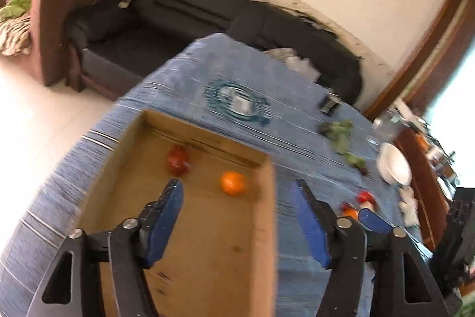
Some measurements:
Ignore everything else; how wide is the orange at 232,181? Answer in mm.
33
What distance separates the white bowl at 397,169 from the camera? Answer in mm.
513
distance camera the cardboard box
Answer in mm.
179
Find the distance between the cardboard box at 214,283 and the orange at 232,181. Answer in mm.
134
